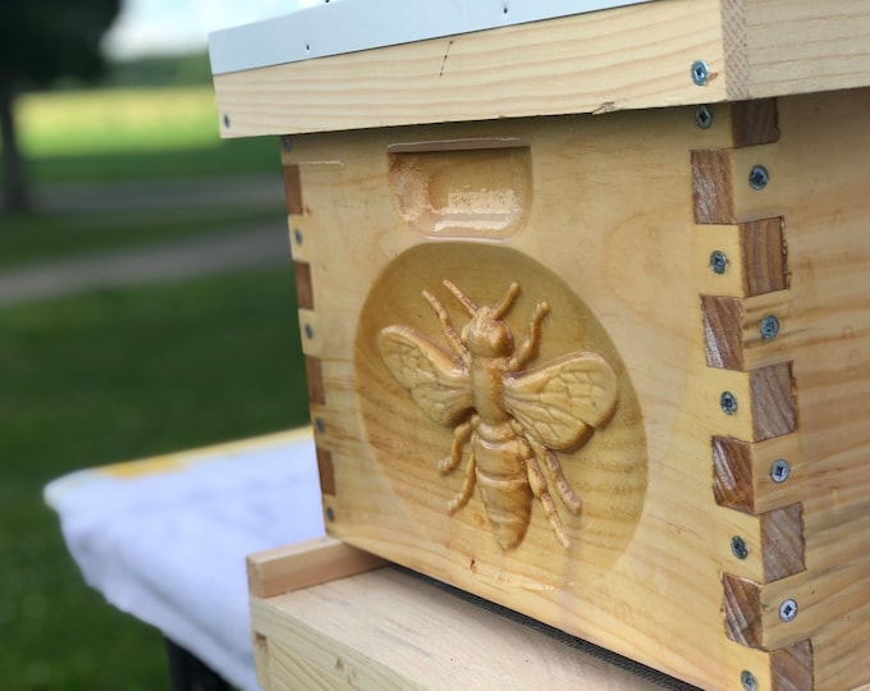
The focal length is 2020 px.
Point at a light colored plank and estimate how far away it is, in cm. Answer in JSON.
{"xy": [305, 566], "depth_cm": 123.5}
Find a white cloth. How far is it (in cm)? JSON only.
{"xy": [191, 535], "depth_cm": 142.6}
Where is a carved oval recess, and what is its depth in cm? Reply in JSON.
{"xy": [502, 412], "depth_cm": 109.4}
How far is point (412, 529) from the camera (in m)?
1.188
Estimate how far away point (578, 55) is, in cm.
97.7
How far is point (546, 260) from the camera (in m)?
1.045
